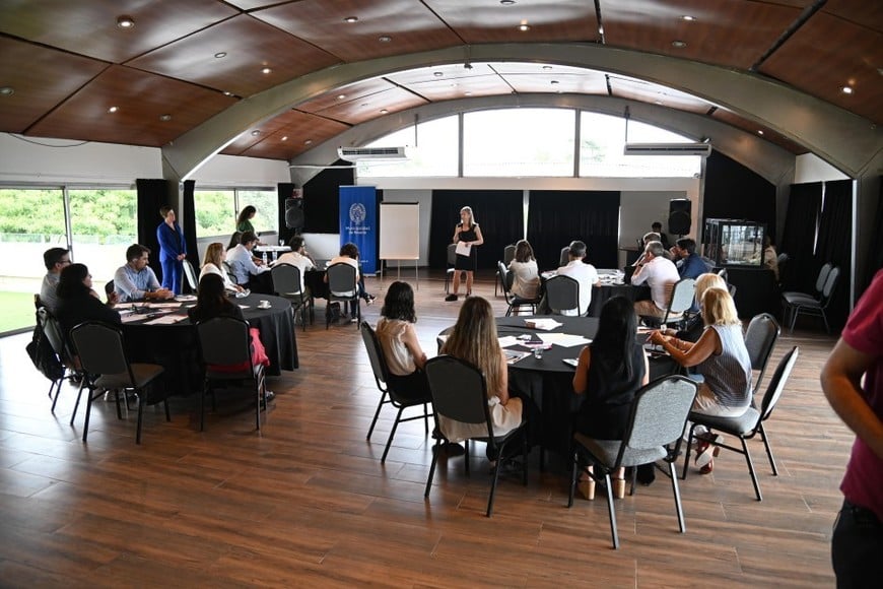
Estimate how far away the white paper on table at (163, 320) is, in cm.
505.3
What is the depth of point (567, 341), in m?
4.387
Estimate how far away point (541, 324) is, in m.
4.871
